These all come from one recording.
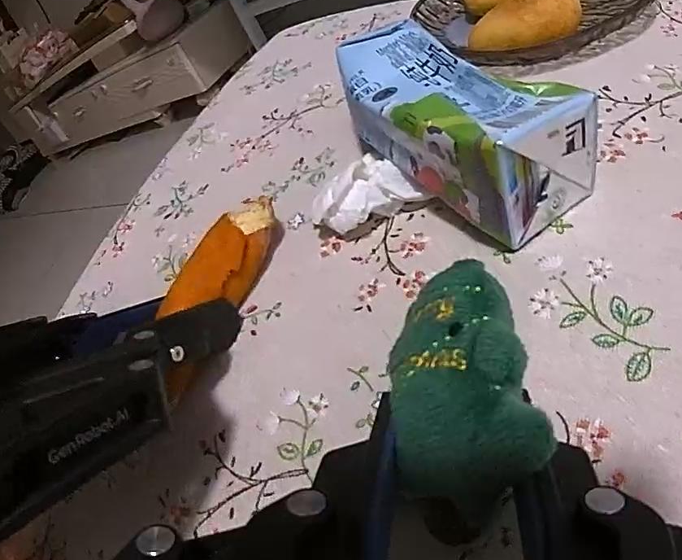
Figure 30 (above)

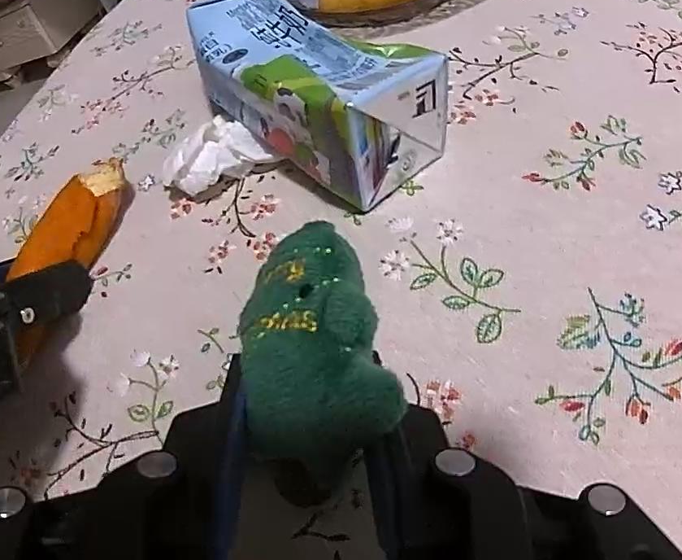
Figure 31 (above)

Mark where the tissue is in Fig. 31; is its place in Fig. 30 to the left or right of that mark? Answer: Right
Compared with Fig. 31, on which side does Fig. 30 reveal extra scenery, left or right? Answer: Left
